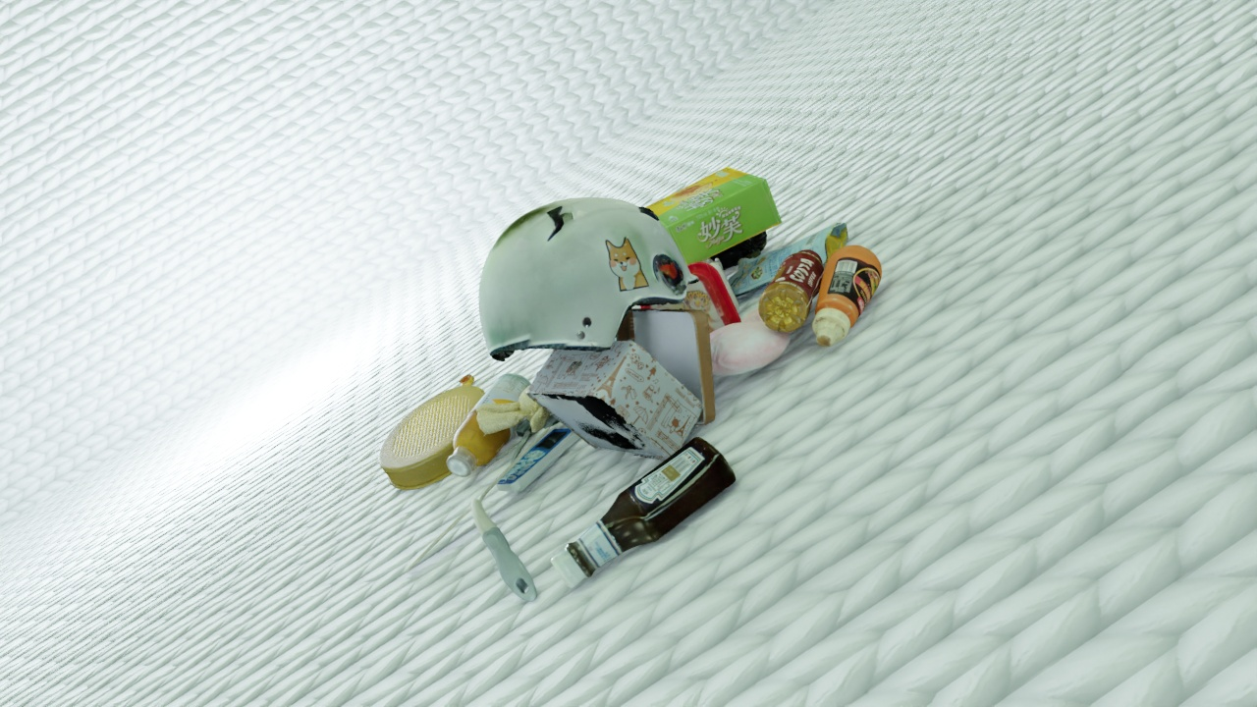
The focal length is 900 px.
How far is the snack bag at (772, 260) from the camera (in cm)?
126.7
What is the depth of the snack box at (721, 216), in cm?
131.5
